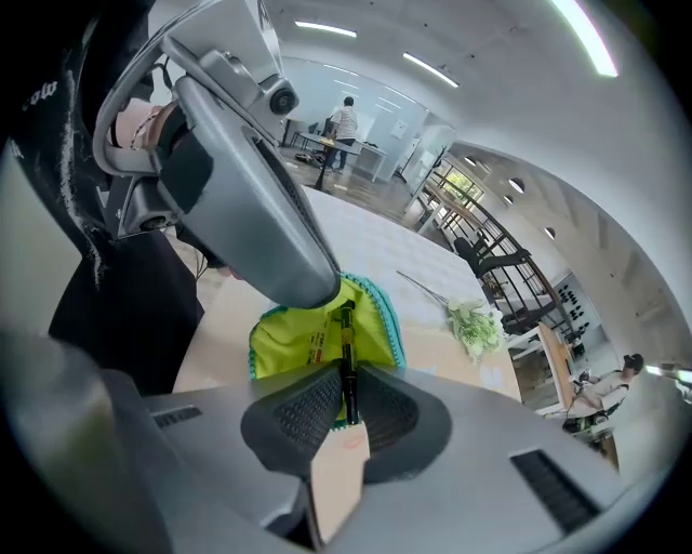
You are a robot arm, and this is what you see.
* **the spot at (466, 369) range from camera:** 29.4 cm
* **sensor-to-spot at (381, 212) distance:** 275.0 cm
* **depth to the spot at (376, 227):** 50.4 cm
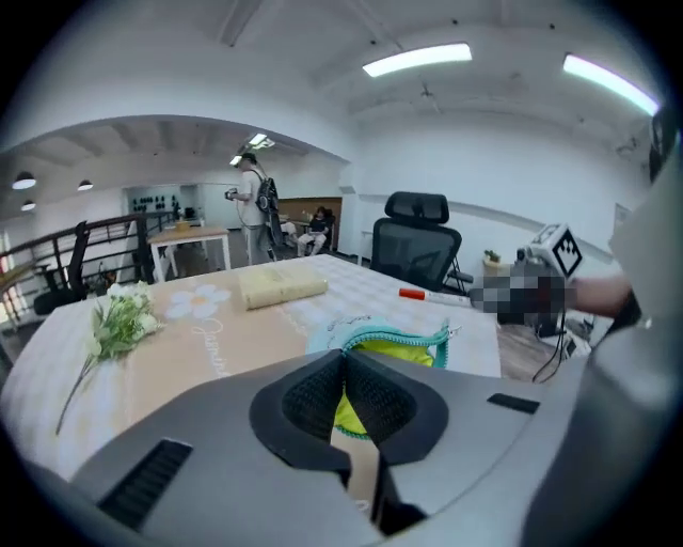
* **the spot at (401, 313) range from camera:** 40.4 cm
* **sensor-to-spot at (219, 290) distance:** 39.8 cm
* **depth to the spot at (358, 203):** 350.2 cm
